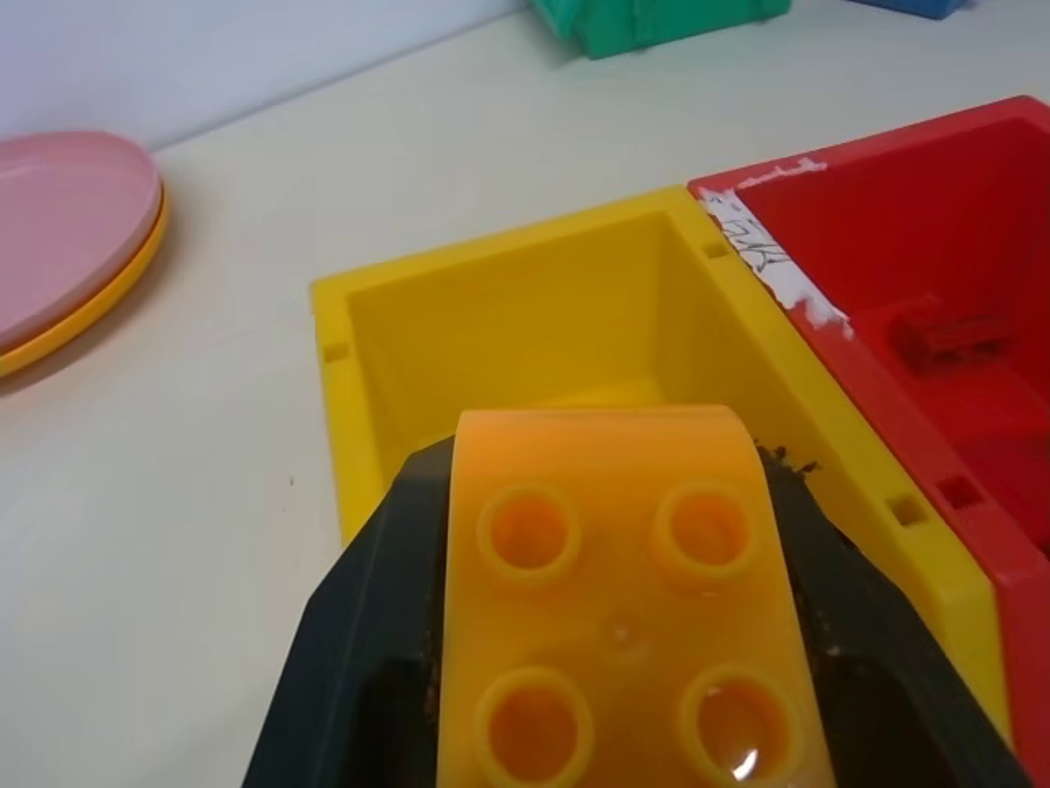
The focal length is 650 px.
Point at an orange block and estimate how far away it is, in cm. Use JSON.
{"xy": [625, 652], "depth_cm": 6.0}
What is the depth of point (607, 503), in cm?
6.8
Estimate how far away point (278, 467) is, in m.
0.250
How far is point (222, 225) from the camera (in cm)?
36.0
